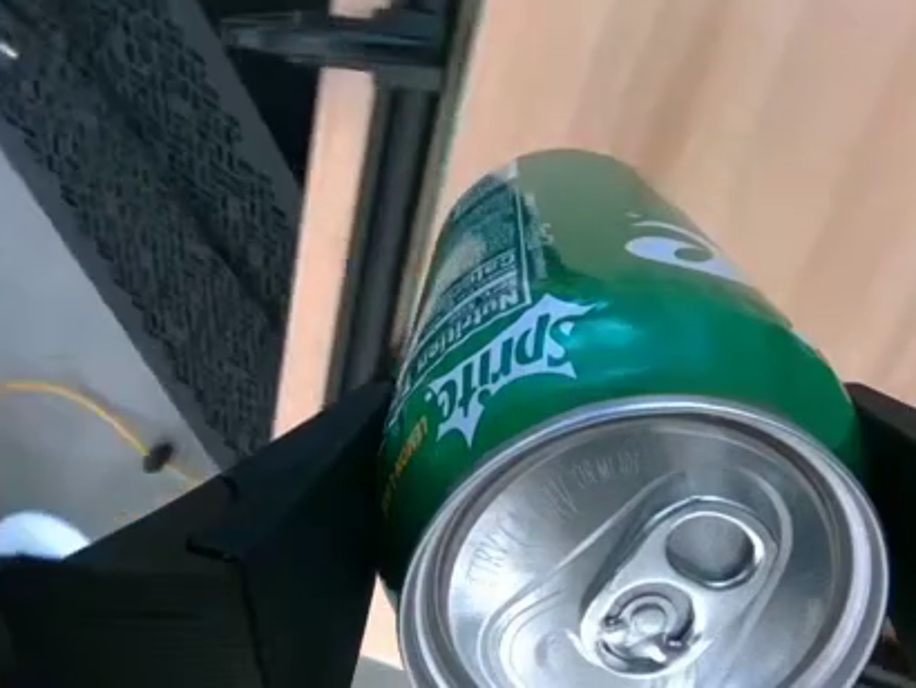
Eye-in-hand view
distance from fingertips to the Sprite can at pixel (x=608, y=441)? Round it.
4cm.

